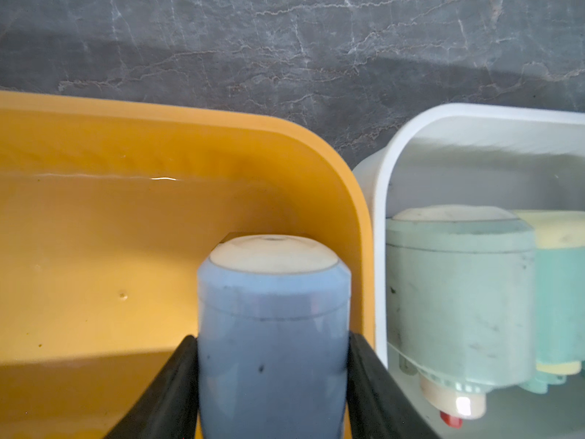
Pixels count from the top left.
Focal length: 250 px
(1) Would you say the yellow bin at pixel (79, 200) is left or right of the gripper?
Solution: left
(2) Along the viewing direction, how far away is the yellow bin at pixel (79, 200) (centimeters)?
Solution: around 14.0 cm
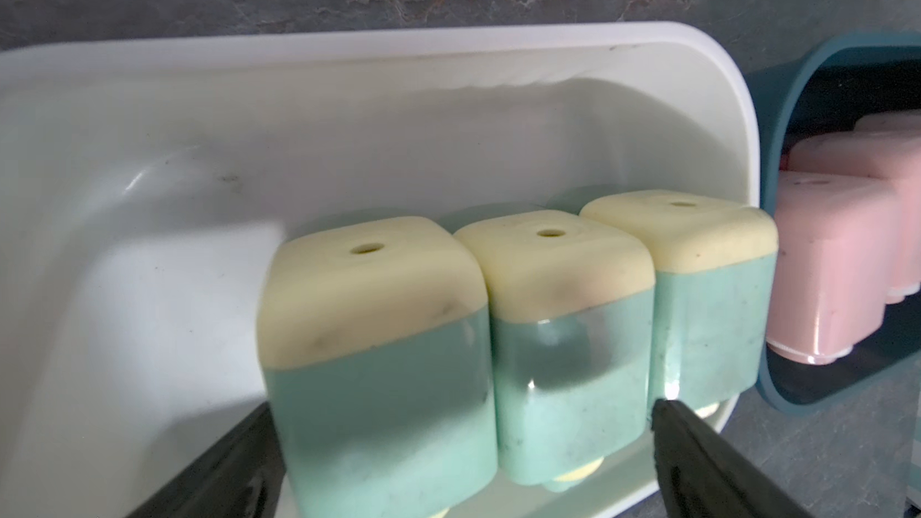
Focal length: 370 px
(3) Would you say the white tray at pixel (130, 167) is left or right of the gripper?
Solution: left
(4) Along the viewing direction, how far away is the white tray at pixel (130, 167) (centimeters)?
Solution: around 12.4 cm
